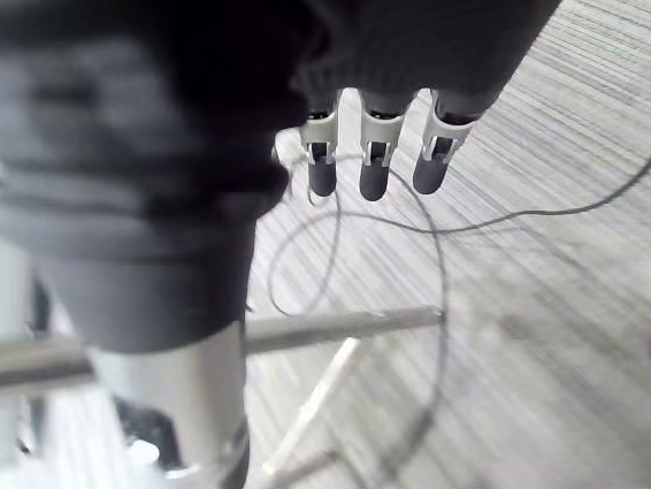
Give the depth of pixel (186, 346) relative to the camera. Measure in centimeters.
7.3 cm
By what amount is pixel (291, 389) deeper than pixel (434, 212), in centimeters?
14.4 cm
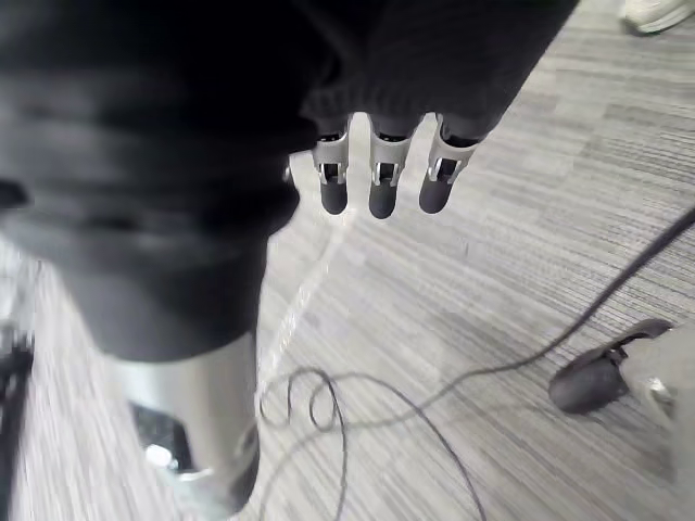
Give the depth of pixel (596, 291) relative to the camera. Measure in centimeters.
52.3 cm
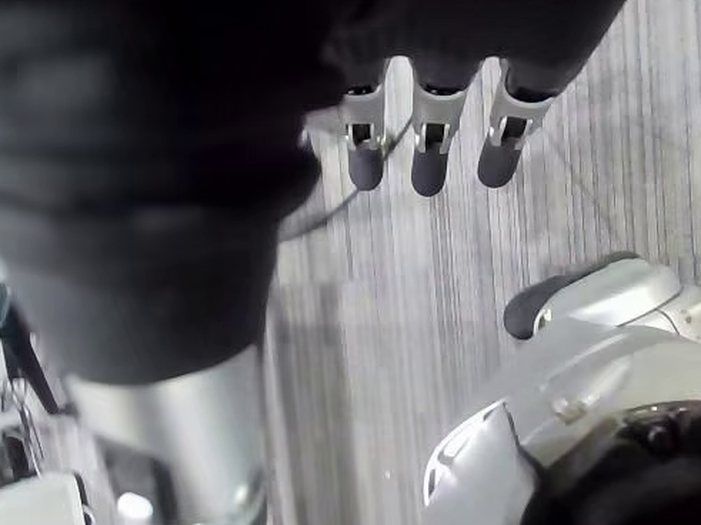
Give the depth of pixel (19, 452) relative to the camera. Measure in centimeters.
179.5 cm
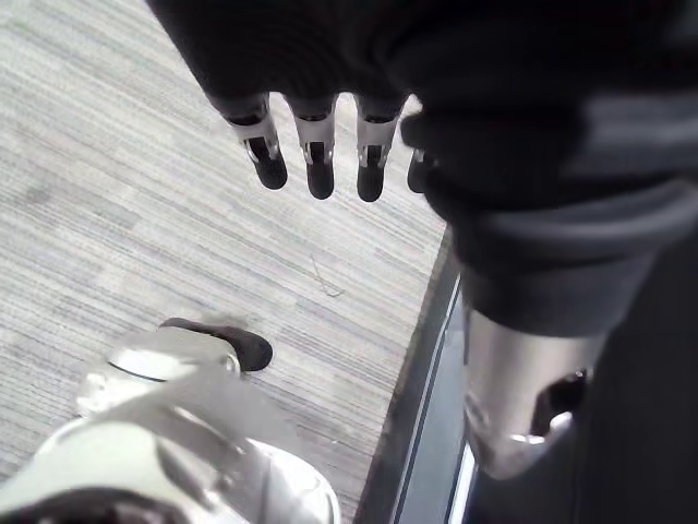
Give the depth of pixel (521, 310) relative to the camera. Measure in centimeters.
7.5 cm
